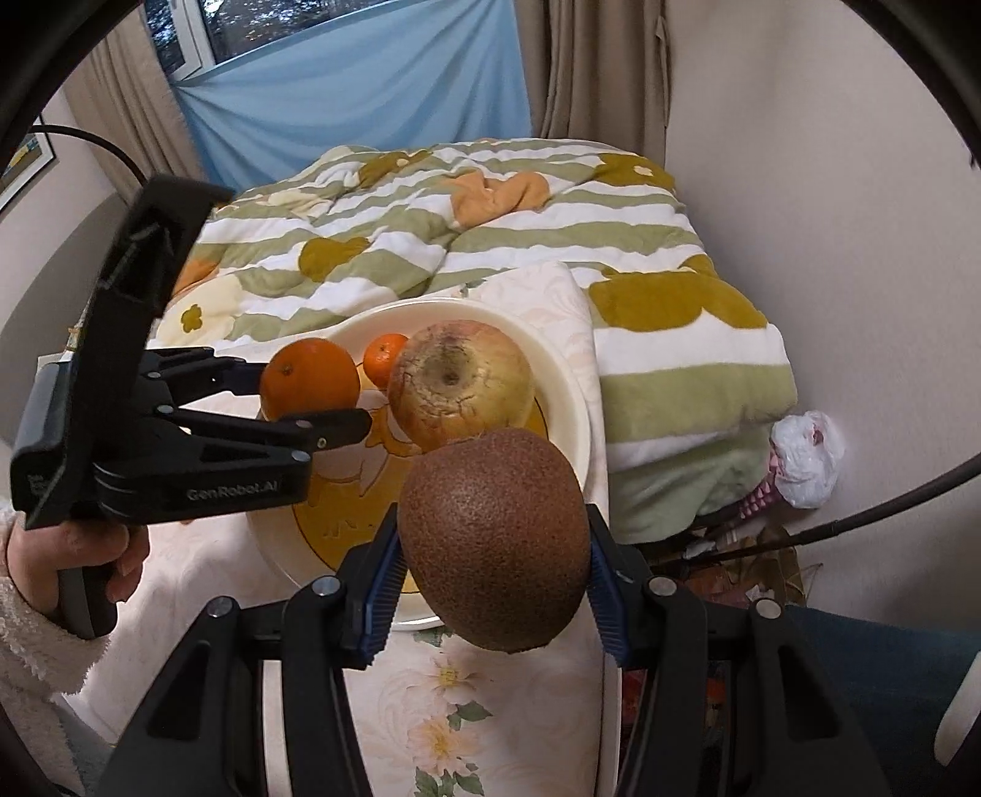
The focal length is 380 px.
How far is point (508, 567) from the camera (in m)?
0.086
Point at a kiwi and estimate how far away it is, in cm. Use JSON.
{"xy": [492, 510], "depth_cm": 9.0}
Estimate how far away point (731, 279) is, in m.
0.717
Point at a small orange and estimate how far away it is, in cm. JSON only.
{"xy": [311, 374], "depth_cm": 17.0}
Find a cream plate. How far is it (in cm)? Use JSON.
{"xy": [355, 482], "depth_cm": 21.2}
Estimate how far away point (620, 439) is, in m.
0.386
